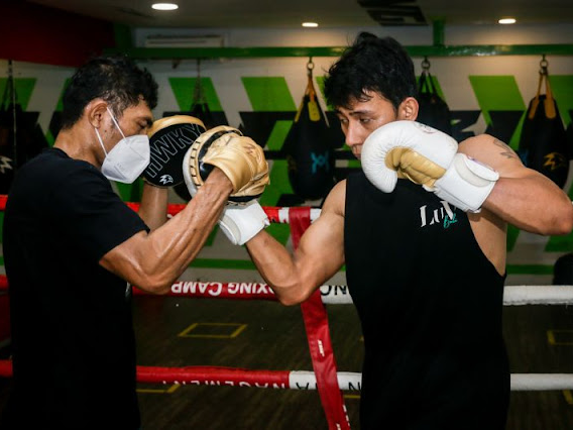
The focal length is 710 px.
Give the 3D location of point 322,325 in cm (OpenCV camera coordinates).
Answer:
(11, 32, 207)

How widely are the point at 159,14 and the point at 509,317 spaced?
3.81 metres

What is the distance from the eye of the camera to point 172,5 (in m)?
5.10

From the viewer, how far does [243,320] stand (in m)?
5.93

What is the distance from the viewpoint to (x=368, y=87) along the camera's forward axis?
1.78 m

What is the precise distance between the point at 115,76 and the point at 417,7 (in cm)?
386

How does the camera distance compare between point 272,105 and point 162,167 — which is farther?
point 272,105

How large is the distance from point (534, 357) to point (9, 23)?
4.28 metres

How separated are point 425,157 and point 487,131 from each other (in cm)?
527

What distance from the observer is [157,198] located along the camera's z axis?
207 cm

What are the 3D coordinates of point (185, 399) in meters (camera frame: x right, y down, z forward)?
(-0.58, 1.06, 4.09)

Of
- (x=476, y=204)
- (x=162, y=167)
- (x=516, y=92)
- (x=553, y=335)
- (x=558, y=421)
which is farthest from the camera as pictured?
(x=516, y=92)

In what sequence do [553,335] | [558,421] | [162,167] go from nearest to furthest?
1. [162,167]
2. [558,421]
3. [553,335]

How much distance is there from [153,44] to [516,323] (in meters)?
4.17

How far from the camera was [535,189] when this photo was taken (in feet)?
4.93

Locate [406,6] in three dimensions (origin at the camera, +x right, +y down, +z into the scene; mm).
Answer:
(874, -1524, 5152)

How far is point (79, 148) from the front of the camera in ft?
5.69

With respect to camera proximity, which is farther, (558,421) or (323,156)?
(323,156)

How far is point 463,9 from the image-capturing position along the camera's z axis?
5.26 m

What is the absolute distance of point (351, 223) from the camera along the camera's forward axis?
1.71 m

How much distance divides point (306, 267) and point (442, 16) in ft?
14.6

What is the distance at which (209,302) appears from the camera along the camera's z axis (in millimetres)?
6672

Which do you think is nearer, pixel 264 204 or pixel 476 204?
pixel 476 204
